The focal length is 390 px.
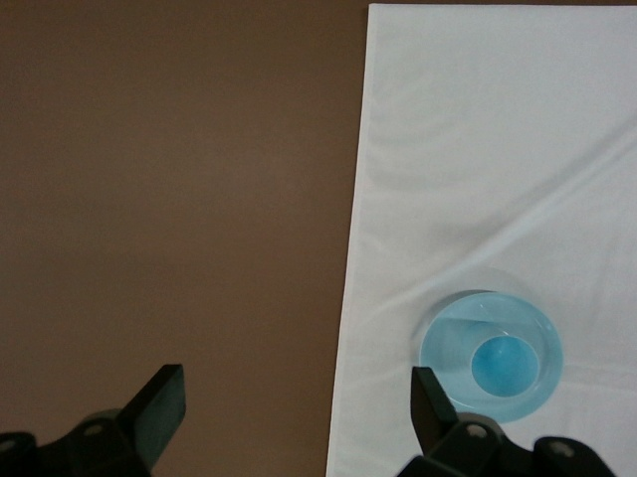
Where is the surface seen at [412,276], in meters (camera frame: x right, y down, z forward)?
(0.124, 0.046, 0.527)

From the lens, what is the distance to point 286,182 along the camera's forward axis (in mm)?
533

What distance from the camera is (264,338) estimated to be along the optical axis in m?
0.563

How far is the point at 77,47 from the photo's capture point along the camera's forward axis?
0.547m

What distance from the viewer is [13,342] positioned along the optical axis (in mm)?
613

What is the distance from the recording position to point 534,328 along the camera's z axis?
512mm

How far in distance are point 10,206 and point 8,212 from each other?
1.0cm

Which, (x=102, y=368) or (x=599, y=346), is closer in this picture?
(x=599, y=346)

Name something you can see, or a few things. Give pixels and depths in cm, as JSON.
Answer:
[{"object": "blue cup", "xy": [502, 365], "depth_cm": 50.4}, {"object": "blue plate", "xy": [442, 344], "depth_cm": 52.8}]

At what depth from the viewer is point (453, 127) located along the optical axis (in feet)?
1.637

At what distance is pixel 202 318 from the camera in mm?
571

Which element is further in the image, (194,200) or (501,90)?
(194,200)

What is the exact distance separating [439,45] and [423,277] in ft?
0.994

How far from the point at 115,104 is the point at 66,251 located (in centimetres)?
23.5

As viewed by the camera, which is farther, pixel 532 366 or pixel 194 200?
pixel 194 200

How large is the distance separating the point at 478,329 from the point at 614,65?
37.0 cm

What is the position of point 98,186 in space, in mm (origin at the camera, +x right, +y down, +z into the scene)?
(-331, -84, 567)

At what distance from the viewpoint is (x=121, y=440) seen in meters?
0.100
